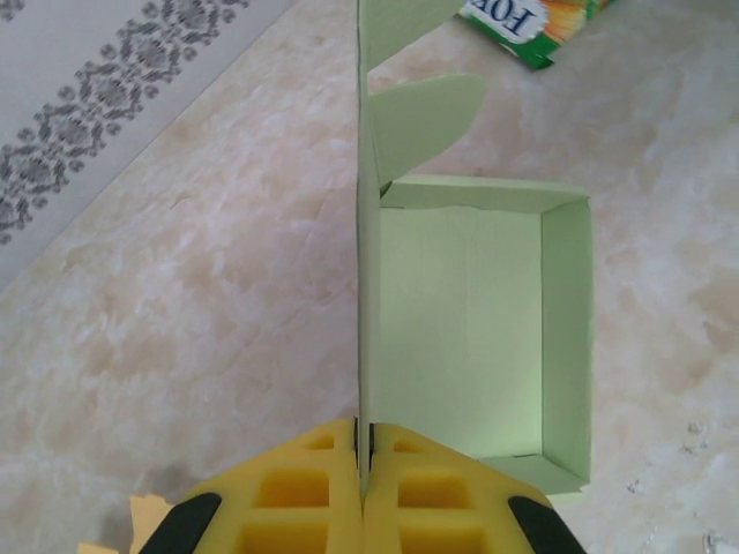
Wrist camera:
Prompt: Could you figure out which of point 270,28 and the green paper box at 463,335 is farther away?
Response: Point 270,28

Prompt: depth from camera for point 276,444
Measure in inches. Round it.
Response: 13 in

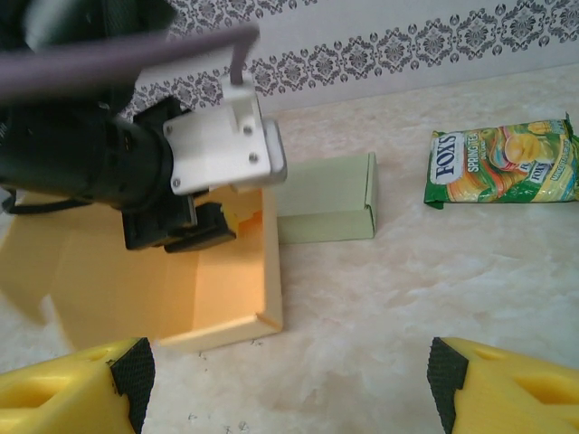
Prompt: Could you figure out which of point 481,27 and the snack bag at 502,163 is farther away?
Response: Point 481,27

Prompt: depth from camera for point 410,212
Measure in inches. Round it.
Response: 15 in

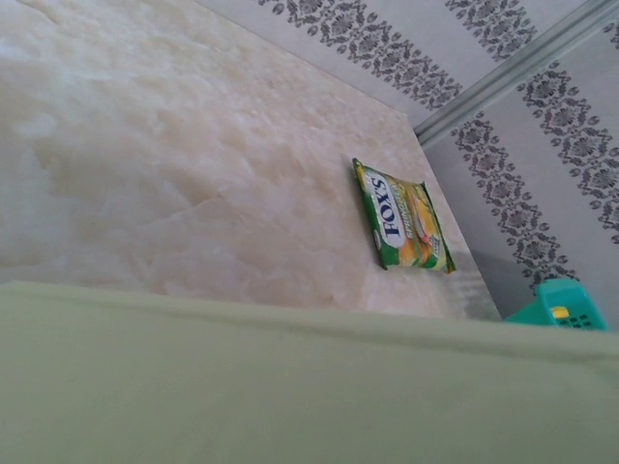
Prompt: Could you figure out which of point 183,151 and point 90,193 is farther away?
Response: Point 183,151

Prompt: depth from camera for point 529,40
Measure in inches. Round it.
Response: 25 in

